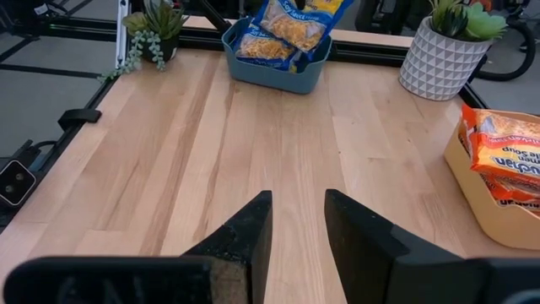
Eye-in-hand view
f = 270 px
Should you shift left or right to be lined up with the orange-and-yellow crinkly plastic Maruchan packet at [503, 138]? Right
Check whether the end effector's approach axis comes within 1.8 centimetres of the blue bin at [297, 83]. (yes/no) No
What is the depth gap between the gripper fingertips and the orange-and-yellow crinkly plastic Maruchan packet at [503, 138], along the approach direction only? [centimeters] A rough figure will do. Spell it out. Twenty-four centimetres
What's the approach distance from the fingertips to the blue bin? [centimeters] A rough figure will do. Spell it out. Forty-three centimetres
